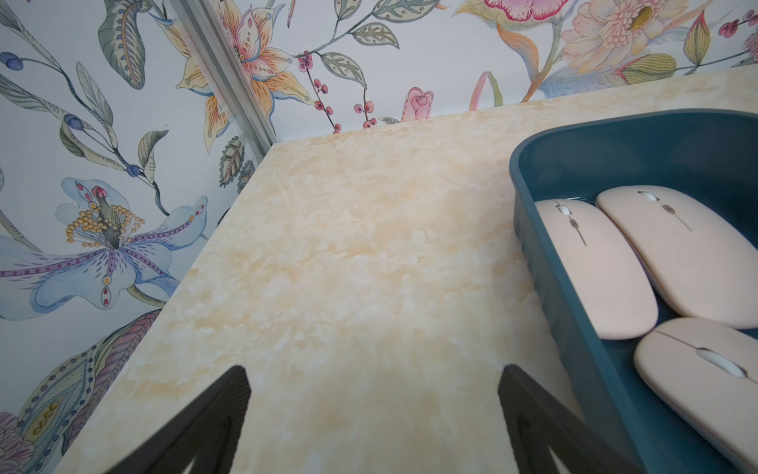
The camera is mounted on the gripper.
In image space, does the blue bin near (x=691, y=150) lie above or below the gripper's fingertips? The blue bin near (x=691, y=150) appears above the gripper's fingertips in the image.
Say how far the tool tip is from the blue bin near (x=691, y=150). Around 27.4 cm, I'd say.
